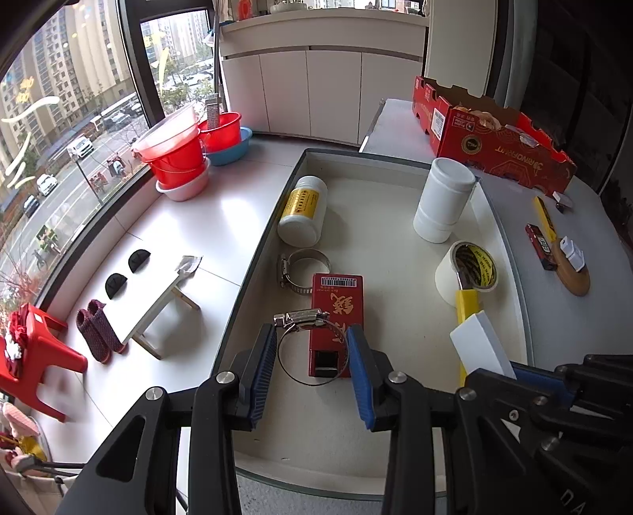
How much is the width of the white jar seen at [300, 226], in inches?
1.3 inches

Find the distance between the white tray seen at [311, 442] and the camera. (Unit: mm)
122 millimeters

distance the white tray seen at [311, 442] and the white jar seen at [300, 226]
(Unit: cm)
15.1 centimeters

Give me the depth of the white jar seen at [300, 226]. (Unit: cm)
18.1 centimeters

